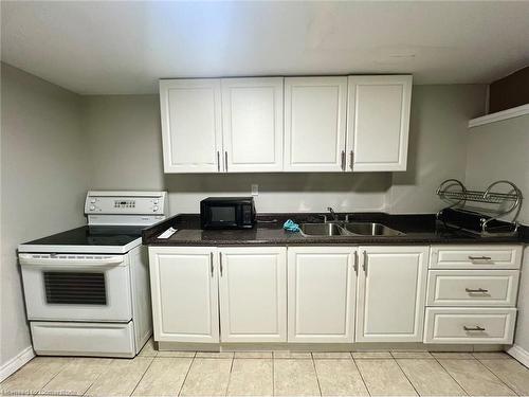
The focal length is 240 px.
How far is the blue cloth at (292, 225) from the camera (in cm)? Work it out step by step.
Endpoints: (282, 227), (300, 227)
Physical size ≈ 14.6 cm
Size in the image = 300 − 282 = 18 px
Depth = focal length × physical size ÷ size in the image = 240 × 14.6 ÷ 18 = 194.7 cm
